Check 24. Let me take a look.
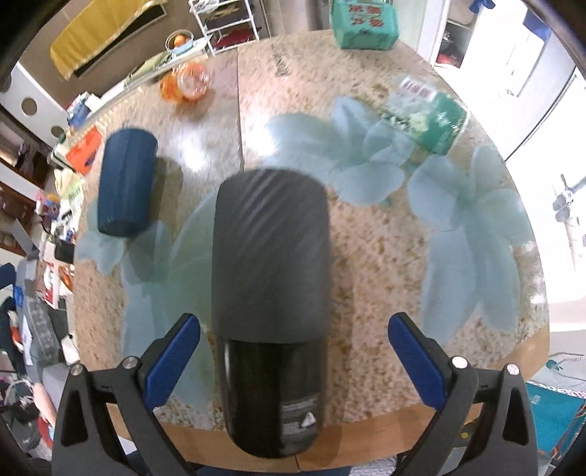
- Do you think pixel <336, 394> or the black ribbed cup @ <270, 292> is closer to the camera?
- the black ribbed cup @ <270, 292>
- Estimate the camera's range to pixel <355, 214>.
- 194 mm
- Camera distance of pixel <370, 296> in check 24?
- 176 mm
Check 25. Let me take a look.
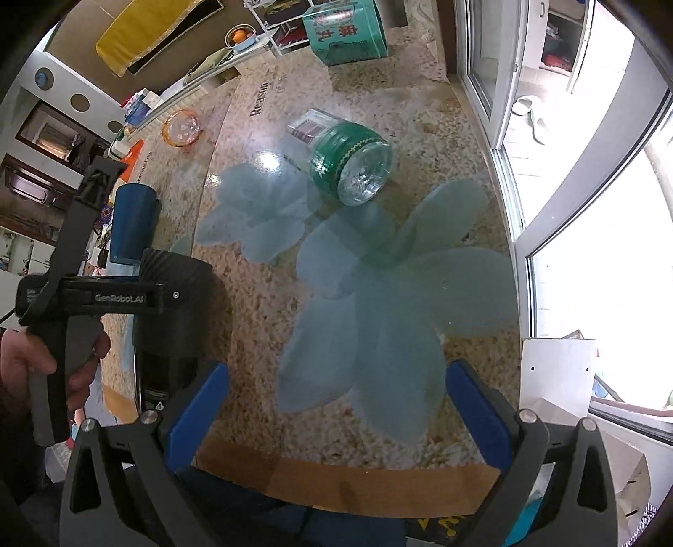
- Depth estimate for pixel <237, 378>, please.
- 224 mm
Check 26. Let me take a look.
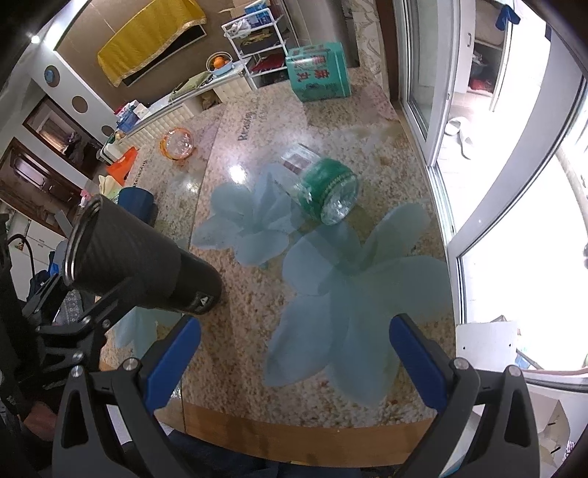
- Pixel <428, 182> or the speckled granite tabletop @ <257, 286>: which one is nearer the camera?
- the speckled granite tabletop @ <257, 286>
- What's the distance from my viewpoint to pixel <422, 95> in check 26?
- 1078 mm
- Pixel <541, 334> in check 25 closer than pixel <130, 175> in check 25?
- no
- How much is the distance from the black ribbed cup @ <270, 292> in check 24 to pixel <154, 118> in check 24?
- 369 mm
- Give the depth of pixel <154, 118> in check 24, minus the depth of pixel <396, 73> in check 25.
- 38 mm
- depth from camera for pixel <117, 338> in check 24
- 198 mm
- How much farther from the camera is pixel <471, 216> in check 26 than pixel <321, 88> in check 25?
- 316 mm
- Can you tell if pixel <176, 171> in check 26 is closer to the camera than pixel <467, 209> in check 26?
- yes
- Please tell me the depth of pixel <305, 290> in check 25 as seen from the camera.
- 219 mm
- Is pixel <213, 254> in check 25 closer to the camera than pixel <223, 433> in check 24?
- no
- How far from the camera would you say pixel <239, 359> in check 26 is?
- 230 mm
